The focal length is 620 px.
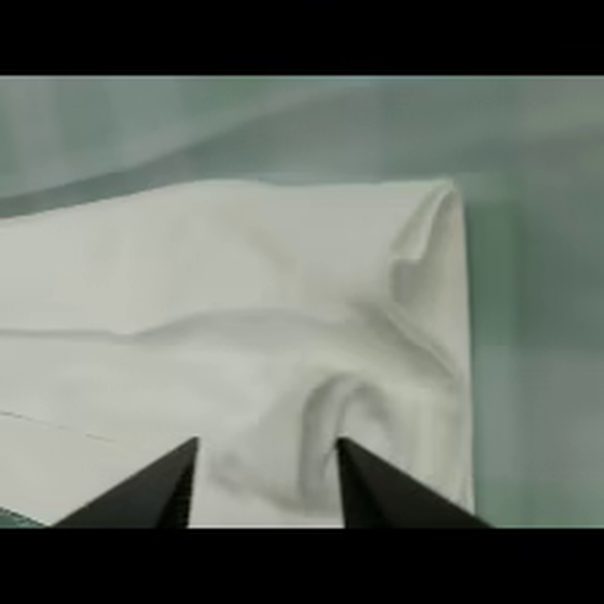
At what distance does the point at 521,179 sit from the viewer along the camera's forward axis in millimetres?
146

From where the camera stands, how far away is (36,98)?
0.859ft

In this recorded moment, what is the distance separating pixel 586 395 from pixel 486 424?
29 millimetres

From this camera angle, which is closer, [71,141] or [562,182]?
[562,182]

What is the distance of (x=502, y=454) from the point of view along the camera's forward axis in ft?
0.563

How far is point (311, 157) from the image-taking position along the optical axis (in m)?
0.183

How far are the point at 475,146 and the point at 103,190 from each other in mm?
156

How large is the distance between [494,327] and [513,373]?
13 millimetres

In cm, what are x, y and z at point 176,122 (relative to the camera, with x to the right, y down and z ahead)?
(-3.0, -7.4, 21.5)

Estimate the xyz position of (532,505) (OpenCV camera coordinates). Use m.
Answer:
(0.074, 0.047, 0.170)

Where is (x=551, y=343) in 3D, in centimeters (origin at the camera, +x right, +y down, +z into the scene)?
(7.2, 0.2, 15.4)

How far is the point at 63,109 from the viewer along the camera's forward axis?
253 mm

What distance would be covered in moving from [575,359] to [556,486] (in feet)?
0.120

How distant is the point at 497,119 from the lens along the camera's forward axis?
14.5cm

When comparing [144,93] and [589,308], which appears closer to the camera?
[589,308]

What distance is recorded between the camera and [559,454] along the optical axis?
16.1 centimetres

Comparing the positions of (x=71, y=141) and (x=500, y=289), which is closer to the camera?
(x=500, y=289)

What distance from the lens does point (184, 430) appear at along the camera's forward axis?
0.862 ft

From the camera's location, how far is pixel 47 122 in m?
0.263

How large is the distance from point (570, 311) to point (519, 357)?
1.8 cm
